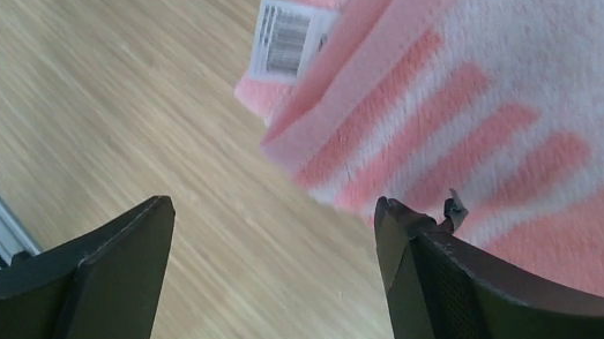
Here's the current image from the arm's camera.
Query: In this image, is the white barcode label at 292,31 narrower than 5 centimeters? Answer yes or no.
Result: Yes
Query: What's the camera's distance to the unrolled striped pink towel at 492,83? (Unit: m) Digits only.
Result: 0.138
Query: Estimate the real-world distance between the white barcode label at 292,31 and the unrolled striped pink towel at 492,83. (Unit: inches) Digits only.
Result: 2.8
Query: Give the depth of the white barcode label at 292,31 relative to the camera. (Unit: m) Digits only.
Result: 0.169
